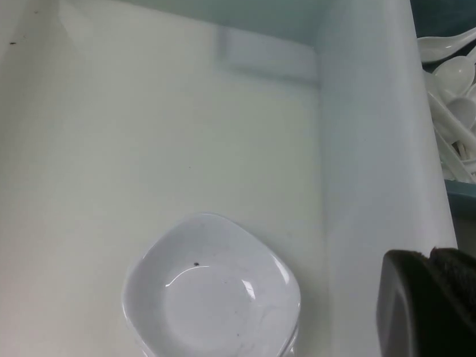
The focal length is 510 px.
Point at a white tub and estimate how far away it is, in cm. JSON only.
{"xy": [47, 143], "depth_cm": 47.0}
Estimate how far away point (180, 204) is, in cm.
46.7
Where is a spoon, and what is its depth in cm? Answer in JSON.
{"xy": [438, 47], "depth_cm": 63.9}
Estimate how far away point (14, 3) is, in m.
0.521
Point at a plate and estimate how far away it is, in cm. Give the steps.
Pixel: (212, 289)
Opposite edges: (124, 285), (298, 285)
Size in pixels = 298 − 124 = 174 px
True size ≈ 14.0 cm
Depth = focal length × true size / size in pixels = 510 × 14.0 / 174 = 41.0 cm
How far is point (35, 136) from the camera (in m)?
0.471
